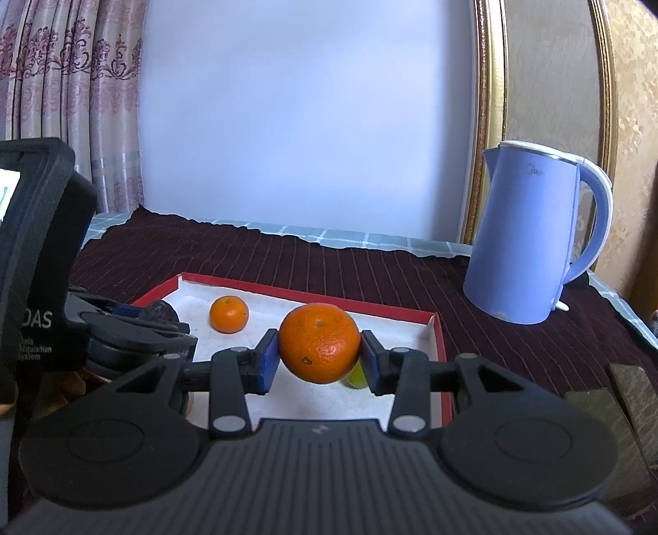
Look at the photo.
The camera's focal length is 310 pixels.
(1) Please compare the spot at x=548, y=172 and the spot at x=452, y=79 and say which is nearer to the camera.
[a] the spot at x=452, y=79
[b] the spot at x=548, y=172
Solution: b
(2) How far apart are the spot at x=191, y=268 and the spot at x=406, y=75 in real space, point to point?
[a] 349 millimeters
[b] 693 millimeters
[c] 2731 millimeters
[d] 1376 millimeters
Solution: b
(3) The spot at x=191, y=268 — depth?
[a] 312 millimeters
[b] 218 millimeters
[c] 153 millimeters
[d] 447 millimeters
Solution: d
